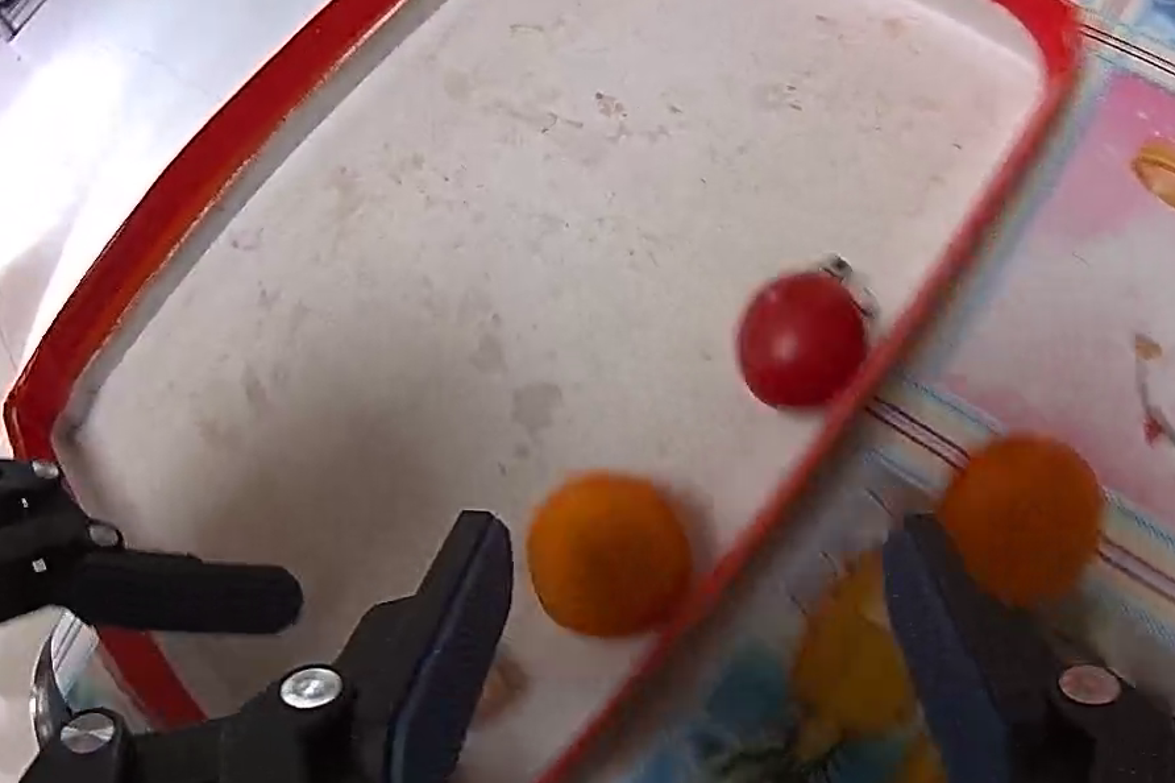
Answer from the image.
To reach the orange at column 609, row 556, which way would the red tomato at column 800, row 331 need to slide across the image, right or left? Answer: Left
Across the image, toward the large red-rimmed white tray at column 463, row 253, which way does the red tomato at column 800, row 331 need to go? Left or right? Answer: Left
Is the red tomato at column 800, row 331 narrow enough to fit in the gripper, which opens to 6 centimetres? Reply YES or NO. Answer: YES
Which way, up or down in the image, would the orange at column 609, row 556 have to slide to end up at the red tomato at column 800, row 331? Answer: Up
